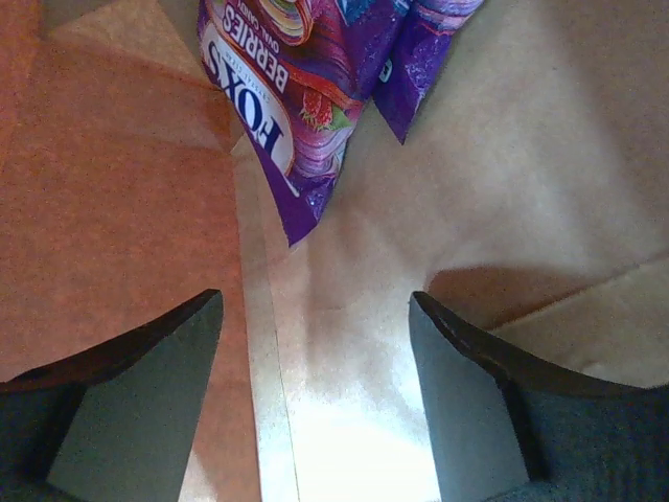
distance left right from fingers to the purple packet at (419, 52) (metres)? right: 0.036 m
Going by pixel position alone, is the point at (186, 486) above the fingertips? no
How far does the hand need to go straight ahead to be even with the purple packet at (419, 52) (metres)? 0.055 m
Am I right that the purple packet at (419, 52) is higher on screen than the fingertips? yes
